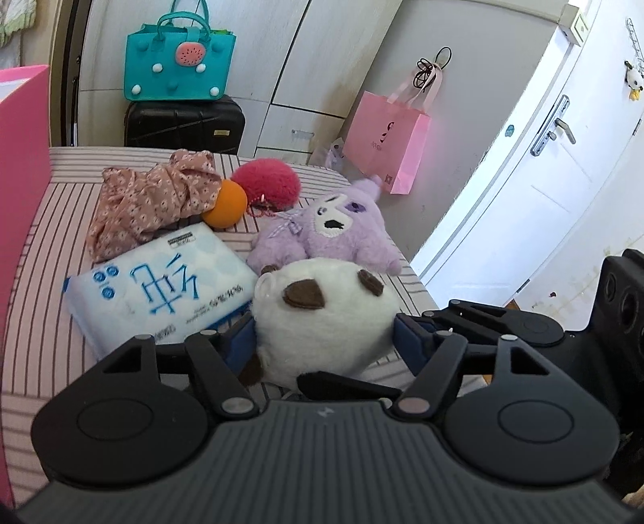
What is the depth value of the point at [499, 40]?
57.4 centimetres

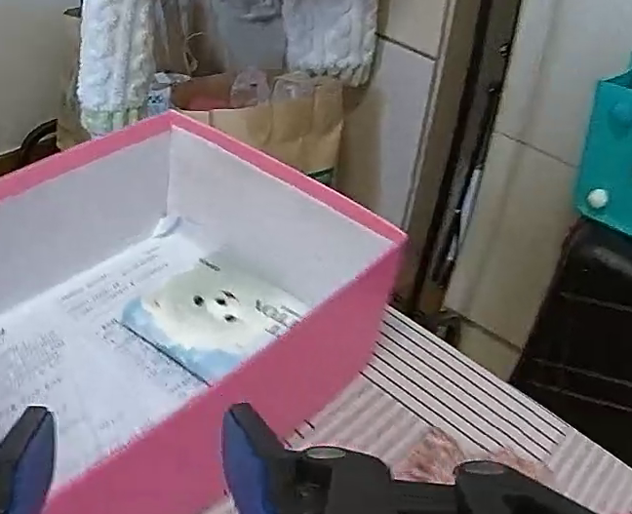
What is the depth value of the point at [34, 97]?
163.0 centimetres

